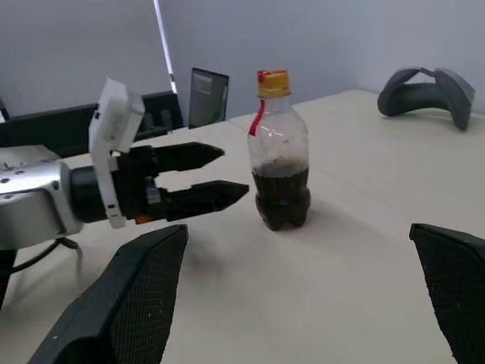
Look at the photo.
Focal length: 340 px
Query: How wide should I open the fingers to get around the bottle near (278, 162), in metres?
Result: about 0.060 m
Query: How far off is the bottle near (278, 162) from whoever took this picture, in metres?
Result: about 0.326 m
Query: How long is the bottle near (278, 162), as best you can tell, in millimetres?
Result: about 160 mm
